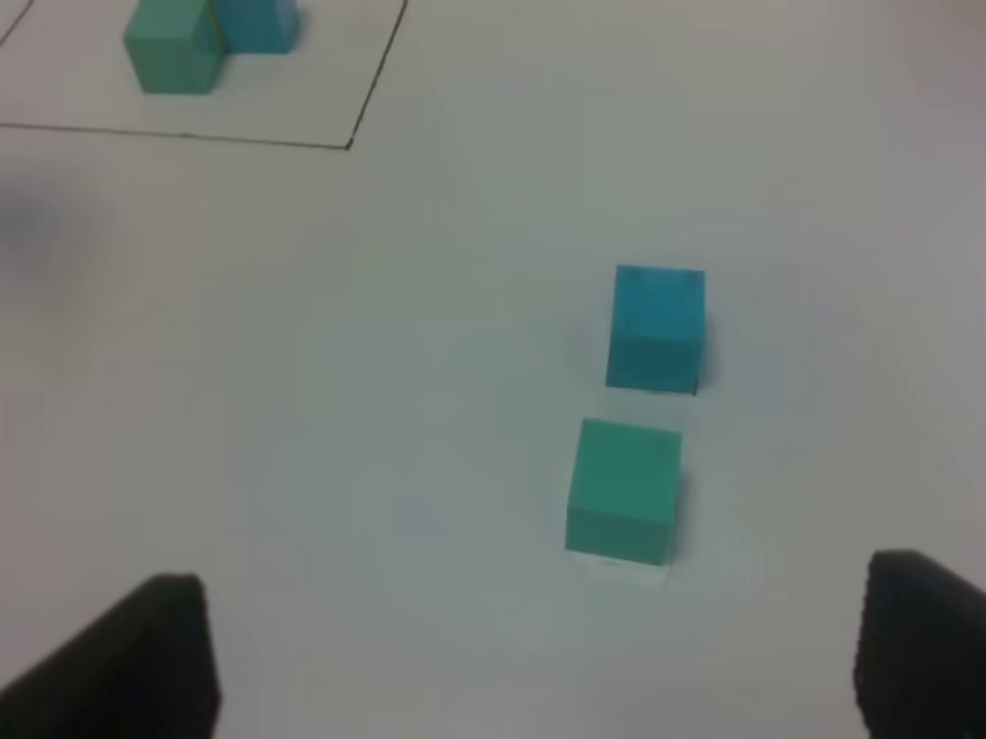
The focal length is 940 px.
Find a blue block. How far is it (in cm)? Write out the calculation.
Pixel: (658, 304)
Edges: (652, 390), (664, 269)
Size in pixels = sqrt((664 - 652)^2 + (390 - 269)^2) = 122 px
True size: about 5.5 cm
Distance from the camera = focal length * true size / size in pixels = 940 * 5.5 / 122 = 42.4 cm
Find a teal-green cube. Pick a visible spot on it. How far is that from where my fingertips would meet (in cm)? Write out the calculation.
Where the fingertips would meet: pixel (515, 604), depth: about 12.0 cm
Teal-green cube: pixel (627, 465), depth: about 36.5 cm
Forward = object depth - fingertip depth = 36.5 - 12.0 = 24.5 cm
Right of the fingertips: about 4.9 cm
Down from the fingertips: about 0.7 cm
Distance = sqrt(forward^2 + right^2 + down^2) = sqrt(24.5^2 + 4.9^2 + 0.7^2) = 25.0 cm
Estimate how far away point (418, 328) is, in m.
0.46
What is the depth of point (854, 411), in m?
0.42
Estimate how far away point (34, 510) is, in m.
0.40
